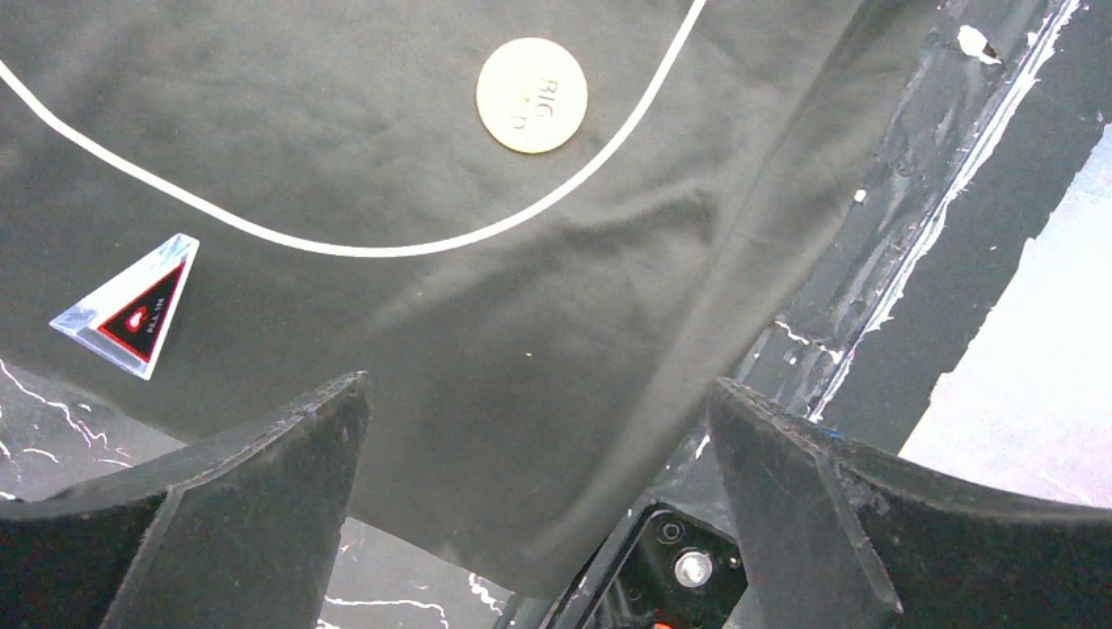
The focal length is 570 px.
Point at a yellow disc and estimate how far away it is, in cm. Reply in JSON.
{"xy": [530, 92], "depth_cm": 26.1}
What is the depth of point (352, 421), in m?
0.14
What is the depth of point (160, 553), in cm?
6.9
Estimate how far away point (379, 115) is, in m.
0.26
